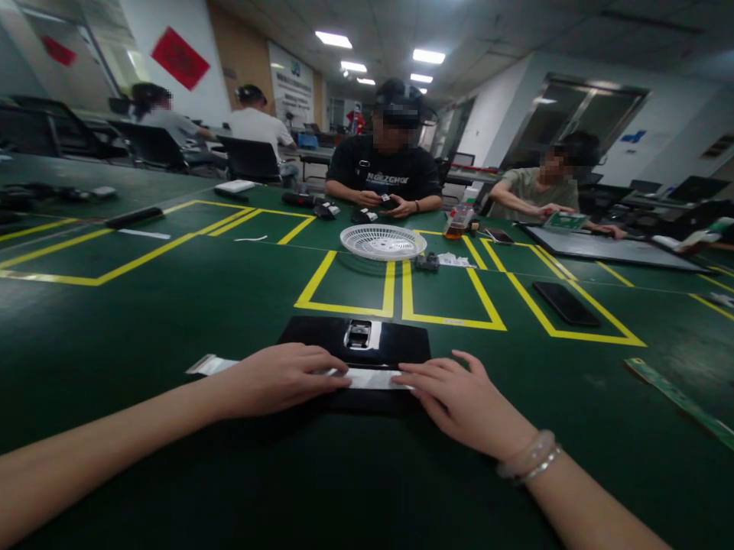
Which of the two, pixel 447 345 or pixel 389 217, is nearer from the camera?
pixel 447 345

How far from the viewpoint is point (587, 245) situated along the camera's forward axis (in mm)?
847

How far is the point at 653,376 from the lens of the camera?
1.149ft

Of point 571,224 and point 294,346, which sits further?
point 571,224

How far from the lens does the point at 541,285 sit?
0.57 m

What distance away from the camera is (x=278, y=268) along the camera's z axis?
1.937 feet

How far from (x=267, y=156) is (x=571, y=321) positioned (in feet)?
8.16

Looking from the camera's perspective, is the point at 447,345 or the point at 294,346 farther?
the point at 447,345

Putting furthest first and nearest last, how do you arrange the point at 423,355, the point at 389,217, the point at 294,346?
the point at 389,217 > the point at 423,355 > the point at 294,346

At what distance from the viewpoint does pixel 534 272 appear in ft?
2.08

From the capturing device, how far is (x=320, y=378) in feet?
0.89

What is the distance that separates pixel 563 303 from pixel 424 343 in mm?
377

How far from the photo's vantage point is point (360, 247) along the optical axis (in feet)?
2.04

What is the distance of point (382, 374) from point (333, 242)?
1.578ft

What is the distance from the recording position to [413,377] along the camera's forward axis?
29.1 cm

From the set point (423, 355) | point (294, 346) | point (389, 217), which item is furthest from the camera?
point (389, 217)

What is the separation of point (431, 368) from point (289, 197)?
2.891 ft

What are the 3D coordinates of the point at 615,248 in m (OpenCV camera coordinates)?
(0.928, -0.132, 0.835)

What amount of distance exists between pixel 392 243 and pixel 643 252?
3.236 feet

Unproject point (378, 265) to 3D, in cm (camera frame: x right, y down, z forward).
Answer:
(3.0, -3.1, 60.3)

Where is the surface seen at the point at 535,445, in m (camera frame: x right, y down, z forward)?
(0.153, 0.206, 0.209)

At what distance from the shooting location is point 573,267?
0.69 metres

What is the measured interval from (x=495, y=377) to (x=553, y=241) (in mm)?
809
